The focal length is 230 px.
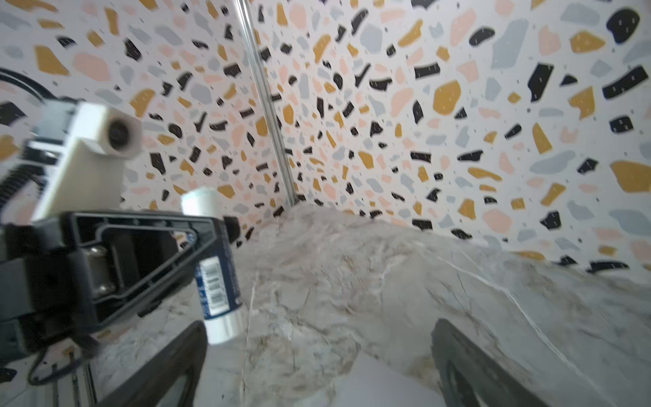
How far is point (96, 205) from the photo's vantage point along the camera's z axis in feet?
0.53

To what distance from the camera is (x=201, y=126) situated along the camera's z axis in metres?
0.70

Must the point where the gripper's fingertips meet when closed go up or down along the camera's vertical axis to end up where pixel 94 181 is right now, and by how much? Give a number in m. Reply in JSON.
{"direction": "up", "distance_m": 0.064}

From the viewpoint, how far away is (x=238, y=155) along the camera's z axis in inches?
31.44

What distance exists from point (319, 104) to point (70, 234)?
0.68 meters

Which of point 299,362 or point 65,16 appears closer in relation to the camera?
point 299,362

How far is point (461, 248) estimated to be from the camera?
22.48 inches

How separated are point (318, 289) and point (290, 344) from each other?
0.425 feet

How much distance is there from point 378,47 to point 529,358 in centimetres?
63.0

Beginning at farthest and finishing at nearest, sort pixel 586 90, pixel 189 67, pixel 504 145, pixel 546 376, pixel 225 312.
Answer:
1. pixel 189 67
2. pixel 504 145
3. pixel 586 90
4. pixel 546 376
5. pixel 225 312

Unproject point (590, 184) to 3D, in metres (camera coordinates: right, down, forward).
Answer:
(0.493, -0.029, 0.417)

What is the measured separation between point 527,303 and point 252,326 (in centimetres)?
54.5

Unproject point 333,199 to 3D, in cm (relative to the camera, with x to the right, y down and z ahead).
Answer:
(4.8, -0.5, 86.3)

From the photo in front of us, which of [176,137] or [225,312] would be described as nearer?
[225,312]

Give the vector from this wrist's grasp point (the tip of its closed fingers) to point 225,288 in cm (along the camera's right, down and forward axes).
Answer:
(-6.0, 0.2, 5.2)

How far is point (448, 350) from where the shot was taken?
8.3cm

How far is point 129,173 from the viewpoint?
0.59 m

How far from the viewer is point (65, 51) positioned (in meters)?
0.48

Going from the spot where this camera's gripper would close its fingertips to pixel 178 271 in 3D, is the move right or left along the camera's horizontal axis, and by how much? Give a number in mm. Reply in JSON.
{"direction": "left", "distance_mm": 84}

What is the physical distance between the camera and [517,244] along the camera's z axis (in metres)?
0.54

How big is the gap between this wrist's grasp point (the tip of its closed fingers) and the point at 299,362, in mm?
395

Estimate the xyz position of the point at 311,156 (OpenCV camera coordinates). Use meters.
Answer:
(-0.034, -0.153, 0.838)

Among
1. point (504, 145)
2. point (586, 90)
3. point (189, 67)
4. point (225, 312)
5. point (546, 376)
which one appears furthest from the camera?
point (189, 67)

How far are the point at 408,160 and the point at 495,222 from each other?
24.7cm

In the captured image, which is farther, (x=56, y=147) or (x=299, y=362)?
(x=299, y=362)

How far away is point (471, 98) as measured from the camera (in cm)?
47.5

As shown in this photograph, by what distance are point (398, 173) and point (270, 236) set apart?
45.3 centimetres
